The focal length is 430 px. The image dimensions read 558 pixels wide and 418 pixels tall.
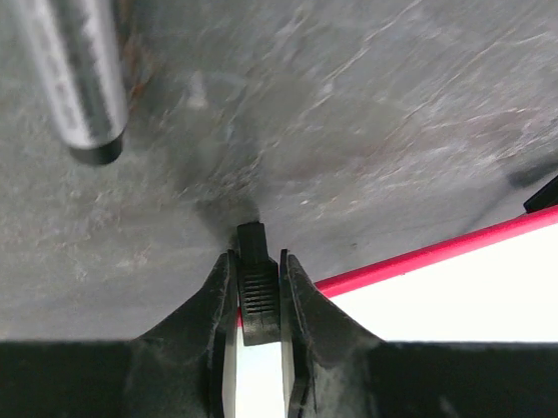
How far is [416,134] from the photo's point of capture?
0.12m

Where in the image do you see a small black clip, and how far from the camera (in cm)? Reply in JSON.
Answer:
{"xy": [255, 289], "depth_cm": 13.3}

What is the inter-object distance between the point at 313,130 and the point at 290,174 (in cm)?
2.0

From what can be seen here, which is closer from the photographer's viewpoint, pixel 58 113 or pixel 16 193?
pixel 58 113

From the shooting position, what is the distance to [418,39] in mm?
84

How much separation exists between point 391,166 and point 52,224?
0.320 ft

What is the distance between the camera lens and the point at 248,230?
142 millimetres

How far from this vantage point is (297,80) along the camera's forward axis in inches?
3.29

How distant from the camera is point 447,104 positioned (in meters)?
0.11

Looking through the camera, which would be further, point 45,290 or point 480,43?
point 45,290

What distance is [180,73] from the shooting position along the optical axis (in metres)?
0.07

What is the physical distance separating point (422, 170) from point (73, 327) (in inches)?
6.27

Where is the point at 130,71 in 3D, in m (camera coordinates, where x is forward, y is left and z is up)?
(0.068, 0.024, 0.022)

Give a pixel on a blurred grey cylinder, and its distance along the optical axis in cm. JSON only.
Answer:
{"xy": [71, 61], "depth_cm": 5.4}

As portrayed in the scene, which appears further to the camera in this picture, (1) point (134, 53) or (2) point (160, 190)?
(2) point (160, 190)

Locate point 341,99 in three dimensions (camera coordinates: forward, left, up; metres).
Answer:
(0.095, -0.013, 0.024)

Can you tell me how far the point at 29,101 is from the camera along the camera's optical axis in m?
0.07

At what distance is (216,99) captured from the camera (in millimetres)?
81

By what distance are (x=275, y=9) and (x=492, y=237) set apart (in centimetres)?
13.9

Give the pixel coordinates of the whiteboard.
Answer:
[495,321]
